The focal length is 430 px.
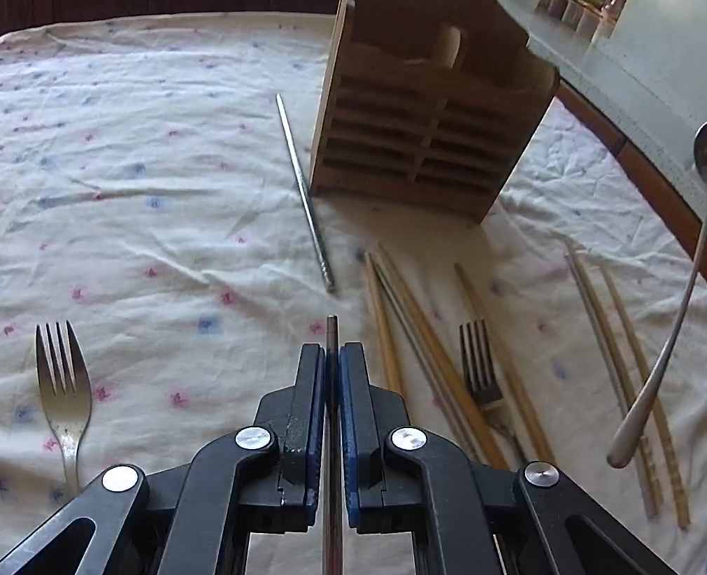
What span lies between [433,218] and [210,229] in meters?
0.165

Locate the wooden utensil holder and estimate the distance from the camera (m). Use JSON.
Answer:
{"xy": [432, 123], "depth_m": 0.262}

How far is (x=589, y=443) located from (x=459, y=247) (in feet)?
0.551

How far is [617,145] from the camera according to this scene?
55.6cm

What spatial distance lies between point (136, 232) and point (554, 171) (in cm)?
41.1

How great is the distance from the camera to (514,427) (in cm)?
23.1

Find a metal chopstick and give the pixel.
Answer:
[332, 487]

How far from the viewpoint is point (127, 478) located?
63 millimetres

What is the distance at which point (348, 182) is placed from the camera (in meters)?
0.298

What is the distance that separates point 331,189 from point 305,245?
0.057 meters

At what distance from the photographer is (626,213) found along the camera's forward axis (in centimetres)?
41.6

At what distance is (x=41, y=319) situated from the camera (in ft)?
0.625

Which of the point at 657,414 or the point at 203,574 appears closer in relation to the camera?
the point at 203,574

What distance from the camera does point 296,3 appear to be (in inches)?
41.26

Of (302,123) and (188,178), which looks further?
(302,123)

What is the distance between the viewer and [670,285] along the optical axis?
0.358 metres

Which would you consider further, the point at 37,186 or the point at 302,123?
the point at 302,123

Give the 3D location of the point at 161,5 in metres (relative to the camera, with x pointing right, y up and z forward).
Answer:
(-0.526, 0.769, 0.919)

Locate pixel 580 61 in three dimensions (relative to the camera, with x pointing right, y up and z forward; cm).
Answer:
(42.4, 39.7, 63.2)

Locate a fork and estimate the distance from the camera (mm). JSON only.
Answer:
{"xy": [63, 403], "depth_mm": 171}

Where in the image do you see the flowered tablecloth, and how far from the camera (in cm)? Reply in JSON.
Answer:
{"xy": [124, 207], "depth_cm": 25.2}

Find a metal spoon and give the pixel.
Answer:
(677, 319)
